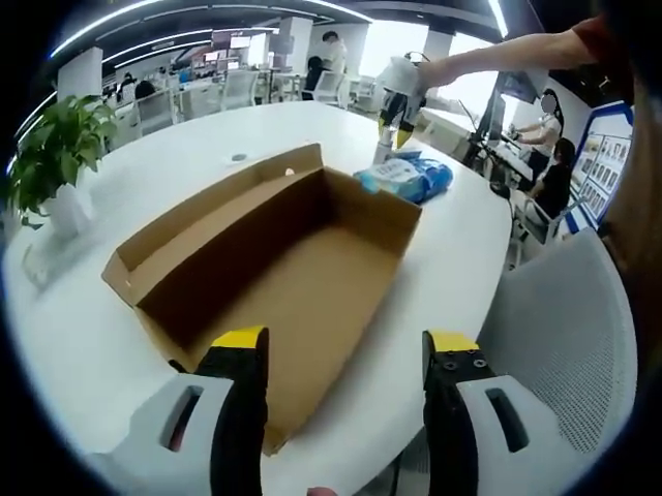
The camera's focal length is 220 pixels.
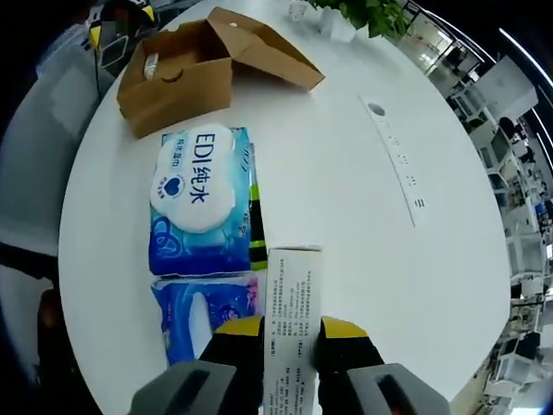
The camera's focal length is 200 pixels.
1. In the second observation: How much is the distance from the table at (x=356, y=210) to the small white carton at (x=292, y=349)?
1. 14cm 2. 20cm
2
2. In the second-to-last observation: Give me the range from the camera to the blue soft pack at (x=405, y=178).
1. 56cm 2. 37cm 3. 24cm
2
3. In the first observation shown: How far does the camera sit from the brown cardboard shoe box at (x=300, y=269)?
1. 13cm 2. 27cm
2
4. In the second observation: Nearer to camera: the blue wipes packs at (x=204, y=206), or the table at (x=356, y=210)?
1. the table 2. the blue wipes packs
2
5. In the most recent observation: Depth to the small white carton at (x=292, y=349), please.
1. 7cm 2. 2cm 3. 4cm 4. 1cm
1
